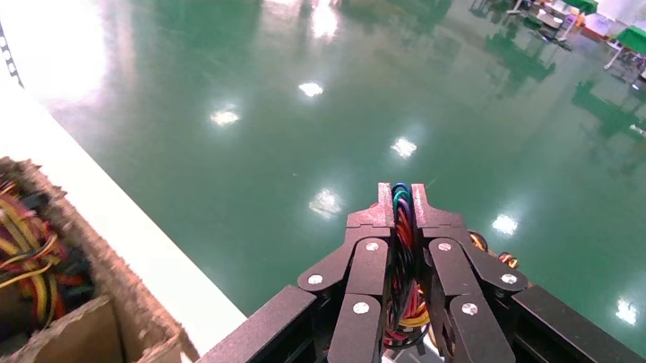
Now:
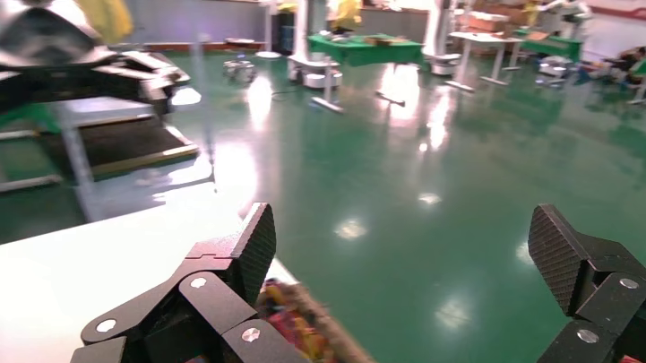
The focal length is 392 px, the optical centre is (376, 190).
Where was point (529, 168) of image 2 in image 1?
[407, 65]
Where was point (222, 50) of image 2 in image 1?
out of view
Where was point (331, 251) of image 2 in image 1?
[183, 136]
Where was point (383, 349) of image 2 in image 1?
[234, 236]
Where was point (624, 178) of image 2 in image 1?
[490, 86]
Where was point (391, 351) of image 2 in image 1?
[242, 239]
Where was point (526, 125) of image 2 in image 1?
[412, 20]
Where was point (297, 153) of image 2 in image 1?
[145, 17]
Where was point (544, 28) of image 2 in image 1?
out of view
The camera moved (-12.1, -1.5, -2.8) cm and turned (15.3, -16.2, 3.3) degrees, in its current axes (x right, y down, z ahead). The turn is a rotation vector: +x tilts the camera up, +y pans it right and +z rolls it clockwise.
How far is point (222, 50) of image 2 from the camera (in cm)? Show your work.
In image 1: out of view, so can't triangulate
Estimated depth ≈ 453.7 cm
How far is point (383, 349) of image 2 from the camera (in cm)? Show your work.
In image 1: (234, 236)
Lens distortion: small
Corrected for the turn = (234, 236) rotated by (-15.3, 16.2, -3.3) degrees = (351, 348)
Parallax in x = 351 - 383 = -32 px
Pixels from centre = 351 - 376 = -25 px
Depth = (focal length · move right - pixels from centre · move ahead) / parallax = (392 · (-12.1) - (-25) · (-2.8)) / (-32) = (-4743.2 - 70) / (-32) = -4813.2 / (-32) = 150.4 cm
